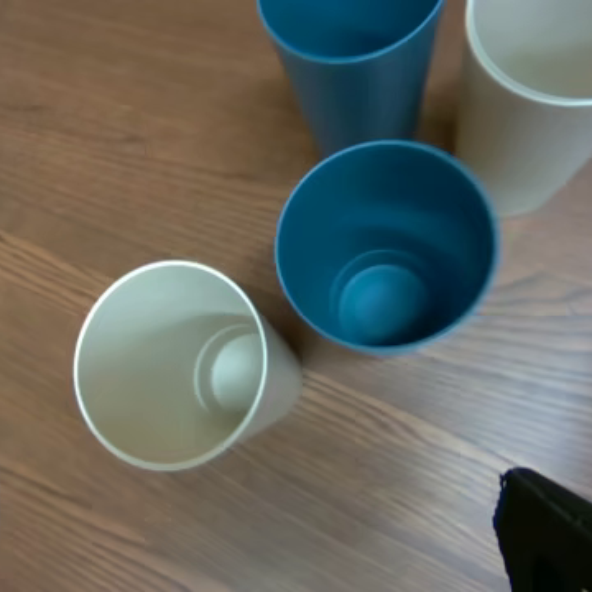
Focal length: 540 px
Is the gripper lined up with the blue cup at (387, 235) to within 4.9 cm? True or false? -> False.
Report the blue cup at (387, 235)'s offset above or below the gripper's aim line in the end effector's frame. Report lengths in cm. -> Down 4 cm.
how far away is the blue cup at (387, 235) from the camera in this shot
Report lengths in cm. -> 33 cm.
